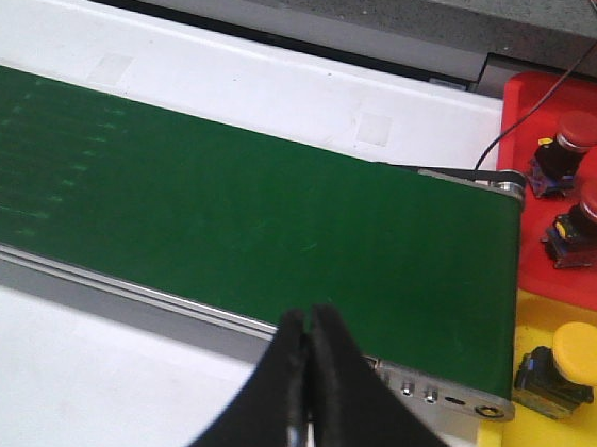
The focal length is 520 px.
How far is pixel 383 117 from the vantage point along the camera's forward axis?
51.9 cm

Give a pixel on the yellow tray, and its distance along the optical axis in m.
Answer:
(543, 319), 0.388 m

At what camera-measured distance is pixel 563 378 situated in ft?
1.049

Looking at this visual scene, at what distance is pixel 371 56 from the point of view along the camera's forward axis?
0.560m

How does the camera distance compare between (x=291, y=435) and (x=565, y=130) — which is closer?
(x=291, y=435)

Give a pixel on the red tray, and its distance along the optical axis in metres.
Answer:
[521,112], 0.505 metres

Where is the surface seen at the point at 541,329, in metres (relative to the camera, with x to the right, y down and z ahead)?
(0.180, 0.078, 0.392)

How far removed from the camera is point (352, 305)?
32.4 cm

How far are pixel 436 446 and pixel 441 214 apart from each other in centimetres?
31.2

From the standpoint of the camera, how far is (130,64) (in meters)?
0.548

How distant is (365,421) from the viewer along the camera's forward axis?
72 mm

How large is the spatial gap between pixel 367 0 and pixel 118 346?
373mm

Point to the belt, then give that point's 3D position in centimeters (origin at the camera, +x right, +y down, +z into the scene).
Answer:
(235, 208), at (-4.3, -1.1, 36.1)

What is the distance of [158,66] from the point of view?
54.9 centimetres

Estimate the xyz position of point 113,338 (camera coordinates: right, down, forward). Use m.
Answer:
(-0.131, 0.082, 0.379)

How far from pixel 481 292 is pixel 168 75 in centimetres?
38.1

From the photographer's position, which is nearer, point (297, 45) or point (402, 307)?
point (402, 307)

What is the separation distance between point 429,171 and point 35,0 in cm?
50.4

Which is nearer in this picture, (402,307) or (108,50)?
(402,307)

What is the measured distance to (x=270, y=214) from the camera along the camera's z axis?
35.9 cm
